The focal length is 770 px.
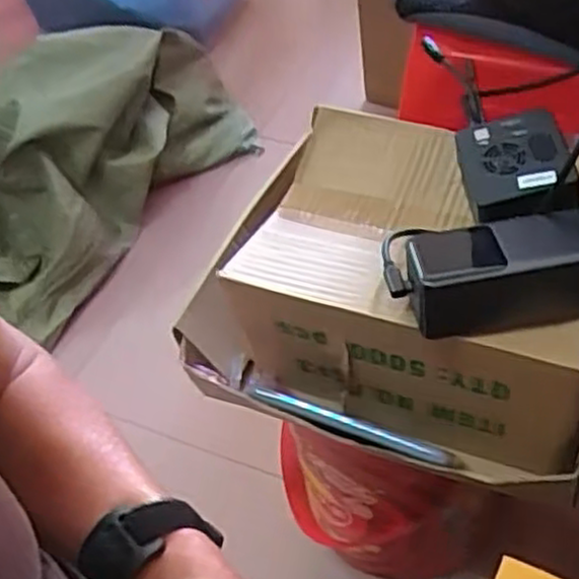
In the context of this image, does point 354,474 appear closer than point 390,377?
No

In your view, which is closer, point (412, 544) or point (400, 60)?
point (412, 544)

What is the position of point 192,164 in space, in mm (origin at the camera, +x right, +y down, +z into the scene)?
(-153, -199, 1269)

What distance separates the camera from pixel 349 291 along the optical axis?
1.716 ft

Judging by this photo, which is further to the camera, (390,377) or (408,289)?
(390,377)

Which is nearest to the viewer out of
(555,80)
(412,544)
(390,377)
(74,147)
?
(390,377)

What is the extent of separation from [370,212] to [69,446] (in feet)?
1.01

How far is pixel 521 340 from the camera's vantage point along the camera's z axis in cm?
47.4

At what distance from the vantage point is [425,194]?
581mm

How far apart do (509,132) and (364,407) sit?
232 mm

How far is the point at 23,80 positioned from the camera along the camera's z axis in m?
1.19

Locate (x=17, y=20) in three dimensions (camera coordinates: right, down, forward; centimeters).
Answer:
(-55.7, -55.5, 169.7)

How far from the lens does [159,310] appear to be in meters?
1.20

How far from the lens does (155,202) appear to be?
4.138ft

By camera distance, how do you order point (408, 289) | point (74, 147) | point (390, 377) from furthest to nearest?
point (74, 147) → point (390, 377) → point (408, 289)

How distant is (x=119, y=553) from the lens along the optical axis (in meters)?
0.32

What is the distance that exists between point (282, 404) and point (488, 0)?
0.42 meters

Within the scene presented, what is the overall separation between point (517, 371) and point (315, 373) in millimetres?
176

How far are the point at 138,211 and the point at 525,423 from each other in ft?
2.68

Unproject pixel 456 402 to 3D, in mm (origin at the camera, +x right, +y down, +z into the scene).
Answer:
(120, 81, 540)

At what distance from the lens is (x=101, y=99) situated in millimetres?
1209

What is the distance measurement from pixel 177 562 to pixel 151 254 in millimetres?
956

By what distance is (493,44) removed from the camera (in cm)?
70.8
